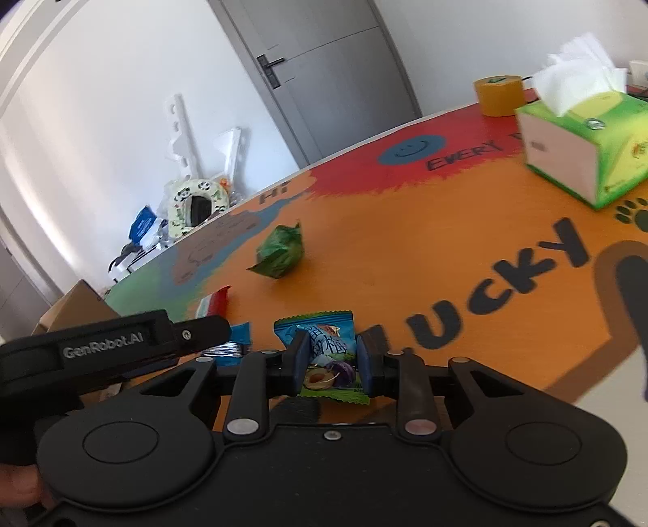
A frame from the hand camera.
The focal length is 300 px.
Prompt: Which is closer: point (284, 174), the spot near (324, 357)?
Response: It looks like the spot near (324, 357) is nearer.

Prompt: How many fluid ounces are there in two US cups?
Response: 16 fluid ounces.

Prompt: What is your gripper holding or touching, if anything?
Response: A small blue and green packet, between its jaws.

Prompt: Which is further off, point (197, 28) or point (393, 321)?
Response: I'd go with point (197, 28).

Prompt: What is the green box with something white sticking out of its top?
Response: It's a box of tissues.

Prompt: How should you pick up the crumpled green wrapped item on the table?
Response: Gently, without squeezing it hard.

